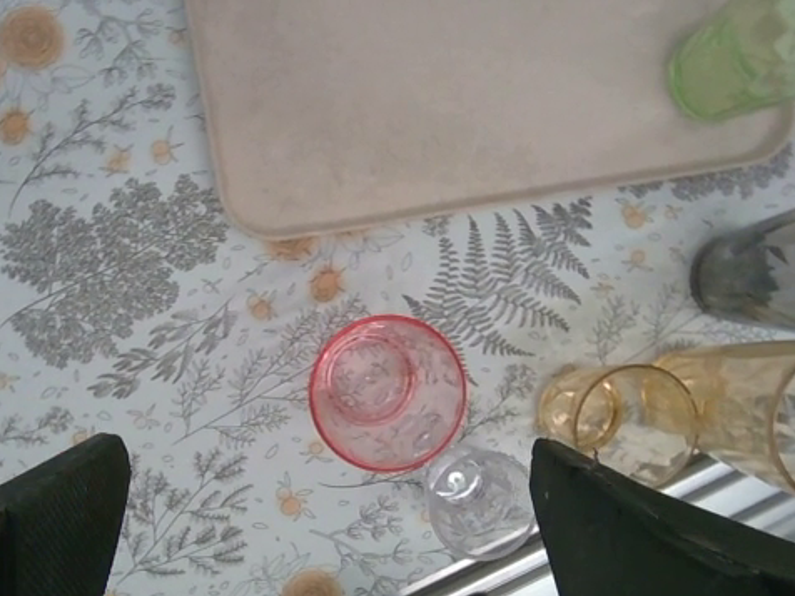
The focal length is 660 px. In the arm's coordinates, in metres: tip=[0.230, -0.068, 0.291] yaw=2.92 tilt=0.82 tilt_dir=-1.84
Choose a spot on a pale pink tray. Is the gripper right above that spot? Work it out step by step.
Pale pink tray: at (373, 95)
Going straight down, the gripper lands at: (311, 387)
Offset right in the picture ≈ 0.042 m
Offset up in the picture ≈ 0.182 m
Picture right, in the arm's axes = (cos(yaw), sin(yaw)) = (cos(2.92), sin(2.92)) = (-0.976, 0.220)
Picture up, in the arm's axes = (-sin(yaw), cos(yaw)) = (-0.220, -0.976)
Move = offset right * picture right + offset up * picture up = 0.042 * (-0.976, 0.220) + 0.182 * (-0.220, -0.976) = (-0.081, -0.168) m
Goal = tip + move = (0.230, -0.068) + (-0.081, -0.168) = (0.149, -0.236) m
Length of the move = sqrt((-0.081)^2 + (-0.168)^2) = 0.187 m
Lined up (within 0.02 m)? 0.187 >= 0.02, so no
